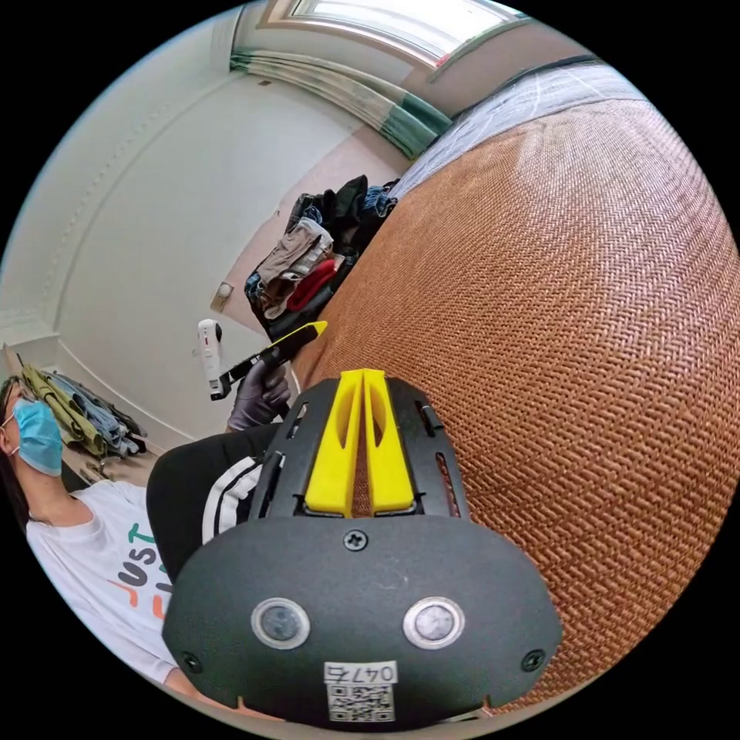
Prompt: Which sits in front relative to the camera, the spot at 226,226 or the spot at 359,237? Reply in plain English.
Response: Of the spot at 226,226 and the spot at 359,237, the one in front from the camera's view is the spot at 359,237.

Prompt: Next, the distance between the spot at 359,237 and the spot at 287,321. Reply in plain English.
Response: Between the spot at 359,237 and the spot at 287,321, the distance is 40.3 centimetres.

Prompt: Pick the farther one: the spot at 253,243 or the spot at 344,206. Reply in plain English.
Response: Between the spot at 253,243 and the spot at 344,206, the one lying at greater depth is the spot at 253,243.

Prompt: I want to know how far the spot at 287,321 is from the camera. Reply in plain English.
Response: The distance from the camera to the spot at 287,321 is 74.5 centimetres.

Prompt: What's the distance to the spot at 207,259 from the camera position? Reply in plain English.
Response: The spot at 207,259 lies at roughly 119.0 centimetres from the camera.

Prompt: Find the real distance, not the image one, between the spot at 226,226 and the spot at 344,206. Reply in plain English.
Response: The actual distance between the spot at 226,226 and the spot at 344,206 is close to 124.0 centimetres.

